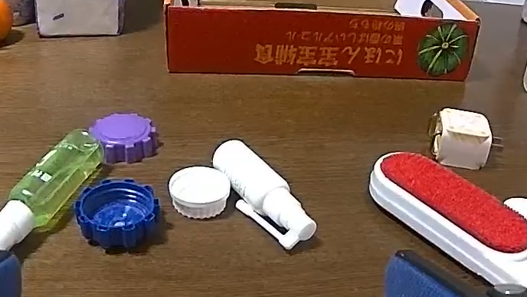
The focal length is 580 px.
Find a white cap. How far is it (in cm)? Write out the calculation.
Location: (198, 190)
Edges: (168, 193), (230, 193)
Span in the image = 230 - 168 = 62 px
True span ≈ 4.1 cm
Distance = focal length × true span / span in the image = 580 × 4.1 / 62 = 38.4 cm
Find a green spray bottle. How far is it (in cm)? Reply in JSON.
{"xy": [53, 179], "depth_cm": 37.4}
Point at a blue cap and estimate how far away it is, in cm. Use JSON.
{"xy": [117, 215], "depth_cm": 37.6}
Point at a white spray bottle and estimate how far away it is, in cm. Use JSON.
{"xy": [262, 190], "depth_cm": 37.5}
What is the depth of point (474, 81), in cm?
58.7
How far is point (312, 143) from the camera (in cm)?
47.3
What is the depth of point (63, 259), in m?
0.346
